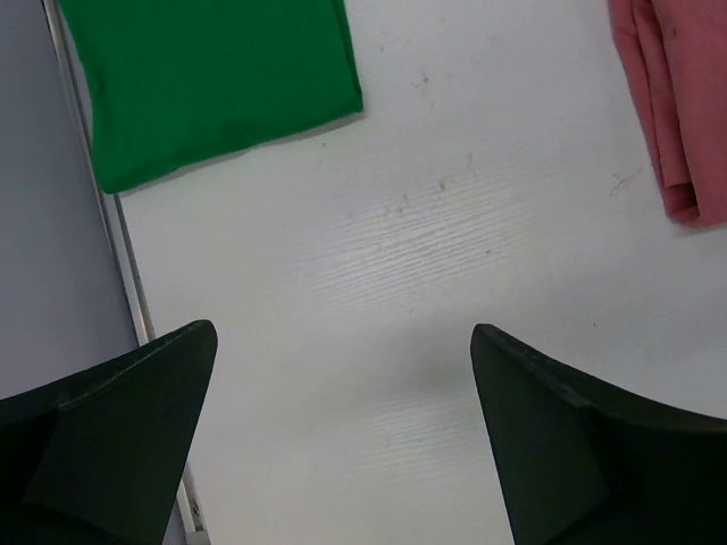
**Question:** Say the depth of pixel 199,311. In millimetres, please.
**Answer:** 386 millimetres.

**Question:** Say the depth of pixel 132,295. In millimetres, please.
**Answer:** 406 millimetres.

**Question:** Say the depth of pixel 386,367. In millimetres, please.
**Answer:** 353 millimetres.

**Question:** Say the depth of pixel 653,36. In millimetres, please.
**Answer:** 299 millimetres.

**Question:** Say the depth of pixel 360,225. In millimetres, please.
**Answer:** 359 millimetres.

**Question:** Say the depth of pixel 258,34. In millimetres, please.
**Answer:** 358 millimetres.

